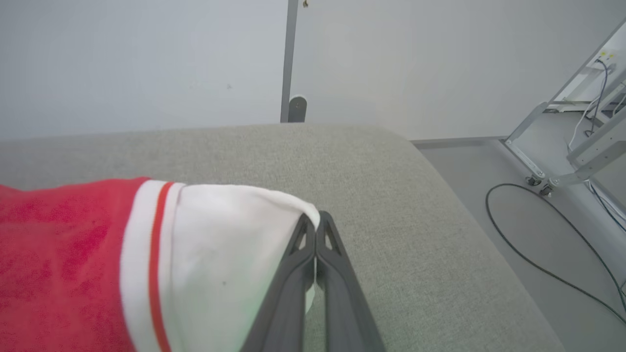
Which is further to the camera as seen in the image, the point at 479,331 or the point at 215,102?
the point at 215,102

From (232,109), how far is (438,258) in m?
0.416

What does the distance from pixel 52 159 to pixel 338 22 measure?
503 millimetres

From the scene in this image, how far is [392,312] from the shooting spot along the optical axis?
0.631 ft

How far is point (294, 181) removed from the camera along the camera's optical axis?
10.87 inches

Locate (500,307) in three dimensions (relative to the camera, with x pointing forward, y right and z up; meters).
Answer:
(0.209, 0.167, -0.117)

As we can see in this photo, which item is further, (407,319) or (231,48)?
(231,48)

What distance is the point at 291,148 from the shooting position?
0.317m

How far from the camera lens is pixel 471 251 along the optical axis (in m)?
0.246

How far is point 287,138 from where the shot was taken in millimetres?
332

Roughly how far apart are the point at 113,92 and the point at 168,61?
0.103m

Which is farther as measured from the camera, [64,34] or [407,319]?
[64,34]

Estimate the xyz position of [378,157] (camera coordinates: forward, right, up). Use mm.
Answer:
(338, 93, 24)

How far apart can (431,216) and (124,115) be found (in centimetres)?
50.0

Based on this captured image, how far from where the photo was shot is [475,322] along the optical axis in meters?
0.197

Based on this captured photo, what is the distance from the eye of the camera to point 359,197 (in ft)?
0.905

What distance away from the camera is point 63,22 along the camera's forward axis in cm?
30.0
